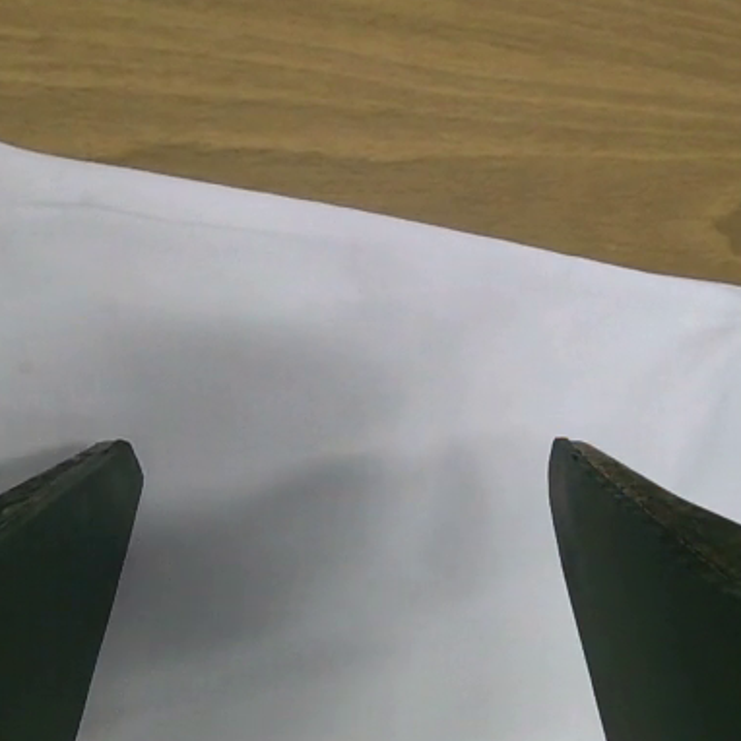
The axial distance from the jaws to the white cloth at (342,386) is 1 inch.
